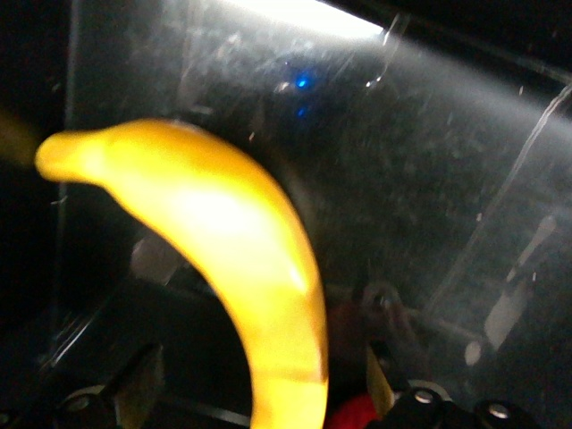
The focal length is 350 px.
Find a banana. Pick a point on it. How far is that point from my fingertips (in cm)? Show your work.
Where the fingertips would meet: at (267, 349), depth ≈ 16.4 cm
Banana: at (188, 183), depth ≈ 10.9 cm
Forward = object depth − fingertip depth = 10.9 − 16.4 = -5.5 cm
Right of the fingertips ≈ -2.1 cm
Down from the fingertips ≈ -7.3 cm
Straight-line distance = √(forward² + right² + down²) = √((-5.5)² + (-2.1)² + (-7.3)²) = 9.4 cm
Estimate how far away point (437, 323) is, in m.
0.17
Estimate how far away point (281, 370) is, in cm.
13.5
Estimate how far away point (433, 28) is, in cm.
11.6
